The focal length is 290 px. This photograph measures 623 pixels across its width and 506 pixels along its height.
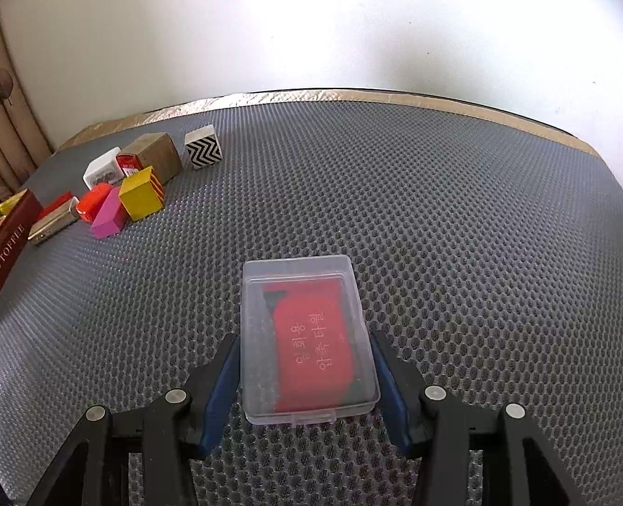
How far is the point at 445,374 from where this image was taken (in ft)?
0.354

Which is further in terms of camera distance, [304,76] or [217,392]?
[304,76]

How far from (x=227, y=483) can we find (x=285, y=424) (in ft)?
0.124

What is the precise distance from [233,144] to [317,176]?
11.3 centimetres

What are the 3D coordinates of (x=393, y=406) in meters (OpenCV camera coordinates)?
(0.025, 0.046, 0.074)

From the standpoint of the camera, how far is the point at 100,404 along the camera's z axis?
0.108 meters

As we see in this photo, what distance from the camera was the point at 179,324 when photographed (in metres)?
0.138

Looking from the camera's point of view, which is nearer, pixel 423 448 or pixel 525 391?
pixel 423 448

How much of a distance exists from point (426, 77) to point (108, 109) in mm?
657

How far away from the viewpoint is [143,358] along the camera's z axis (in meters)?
0.128

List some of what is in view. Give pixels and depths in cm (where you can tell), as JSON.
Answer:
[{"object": "clear plastic case", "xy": [306, 338]}, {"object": "mat", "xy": [444, 230], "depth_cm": 16.4}]

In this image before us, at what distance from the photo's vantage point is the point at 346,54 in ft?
0.951

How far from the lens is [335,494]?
8.1cm

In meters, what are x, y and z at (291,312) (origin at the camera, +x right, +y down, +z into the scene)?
(-0.008, 0.024, 0.115)

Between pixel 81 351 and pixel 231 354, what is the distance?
126mm

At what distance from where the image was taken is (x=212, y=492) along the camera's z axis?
82 mm

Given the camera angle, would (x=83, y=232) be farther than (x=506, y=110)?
No

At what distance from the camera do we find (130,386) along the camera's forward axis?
0.115 m
